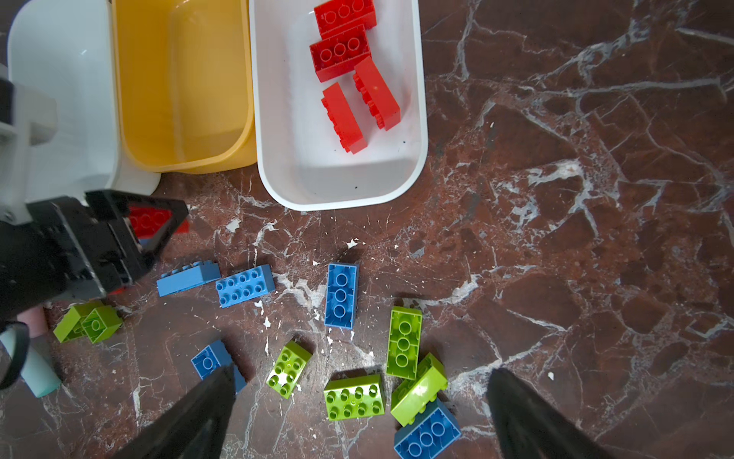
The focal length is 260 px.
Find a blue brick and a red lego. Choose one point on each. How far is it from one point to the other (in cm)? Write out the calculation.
Blue brick: pixel (250, 284), depth ≈ 30.7 cm
Red lego: pixel (337, 53), depth ≈ 29.0 cm
Difference across the image ≈ 26.6 cm
Depth difference = 30.7 − 29.0 = 1.7 cm
Straight-line distance = √(difference across the image² + depth difference²) = √(26.6² + 1.7²) = 26.7 cm
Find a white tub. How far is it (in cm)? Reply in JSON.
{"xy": [314, 177], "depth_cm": 30.9}
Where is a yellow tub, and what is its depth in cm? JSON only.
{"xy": [182, 42], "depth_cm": 34.5}
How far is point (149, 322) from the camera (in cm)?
35.5
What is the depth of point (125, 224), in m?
0.192
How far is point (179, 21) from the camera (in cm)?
34.5
